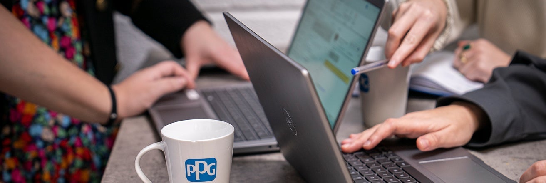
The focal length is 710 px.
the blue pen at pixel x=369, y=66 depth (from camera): 0.929 m
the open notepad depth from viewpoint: 1.227 m
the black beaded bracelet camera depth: 1.120 m
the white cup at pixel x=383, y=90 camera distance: 1.041 m
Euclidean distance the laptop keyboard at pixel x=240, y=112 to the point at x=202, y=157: 0.354 m
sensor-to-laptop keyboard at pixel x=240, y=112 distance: 1.137 m
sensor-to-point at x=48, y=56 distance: 1.049 m
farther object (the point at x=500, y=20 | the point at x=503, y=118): the point at x=500, y=20
